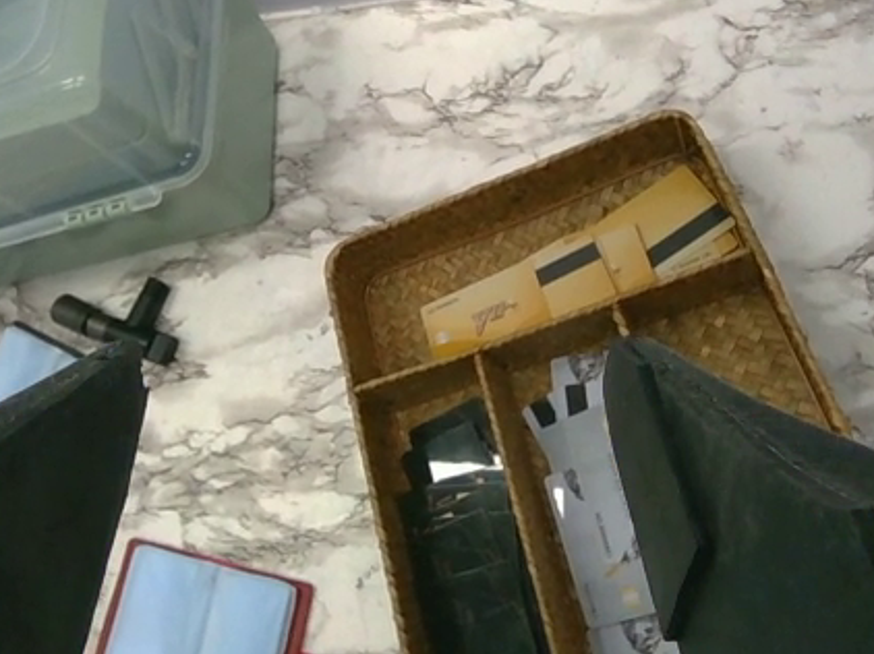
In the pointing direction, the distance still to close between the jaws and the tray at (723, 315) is 202 mm.
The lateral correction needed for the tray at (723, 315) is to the right.
